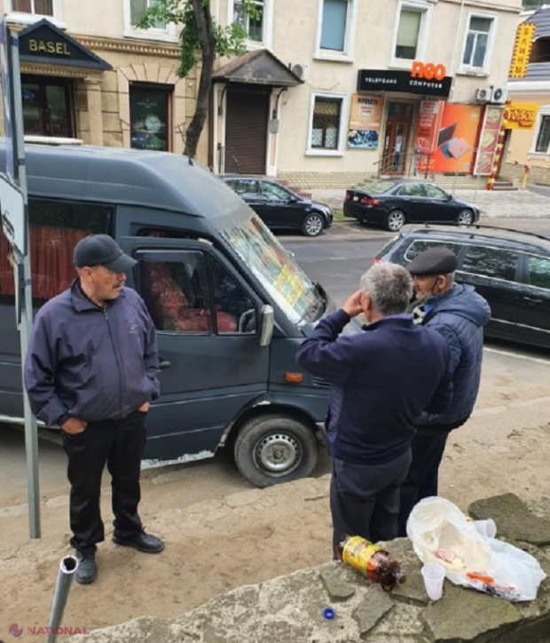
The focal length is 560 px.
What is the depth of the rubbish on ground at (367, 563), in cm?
215.4
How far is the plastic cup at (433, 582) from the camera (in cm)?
207.8
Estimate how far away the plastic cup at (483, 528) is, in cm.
250.2
